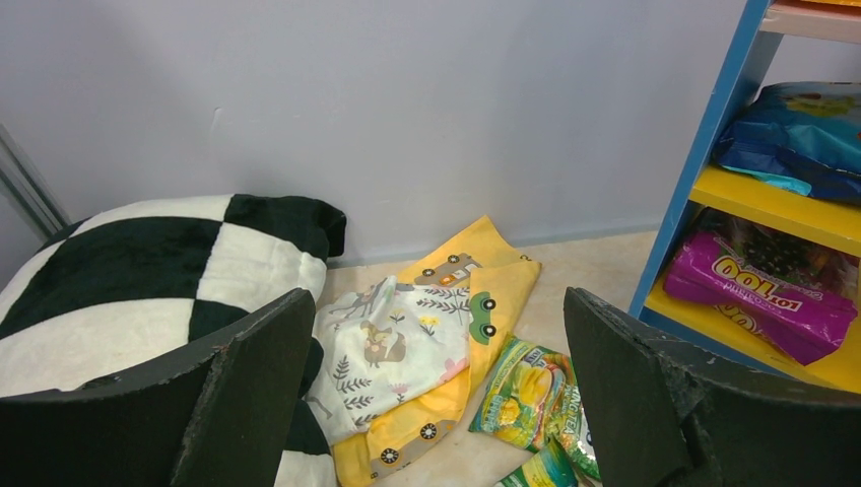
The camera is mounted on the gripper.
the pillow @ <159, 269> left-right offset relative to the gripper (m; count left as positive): +0.260
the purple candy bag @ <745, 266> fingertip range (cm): 36.6
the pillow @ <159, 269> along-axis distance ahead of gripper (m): 0.162
